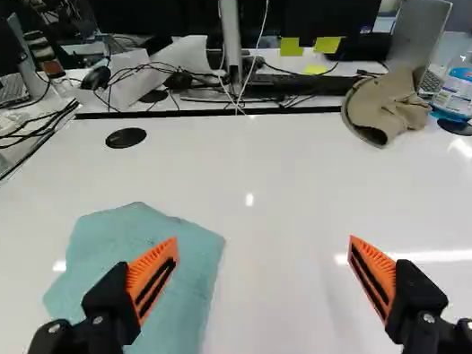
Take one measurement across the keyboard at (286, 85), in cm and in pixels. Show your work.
Physical size ≈ 31.6 cm
Endpoints: (247, 85), (352, 85)
Size in the image = 352 - 247 = 105 px
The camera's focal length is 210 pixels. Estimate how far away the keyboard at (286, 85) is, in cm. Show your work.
Depth = focal length · physical size / size in the image = 210 · 31.6 / 105 = 63.2 cm
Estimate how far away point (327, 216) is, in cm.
34.9
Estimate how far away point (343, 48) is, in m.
0.843
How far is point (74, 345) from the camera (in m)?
0.101
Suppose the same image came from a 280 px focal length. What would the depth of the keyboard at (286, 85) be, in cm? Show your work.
Depth = focal length · physical size / size in the image = 280 · 31.6 / 105 = 84.3 cm
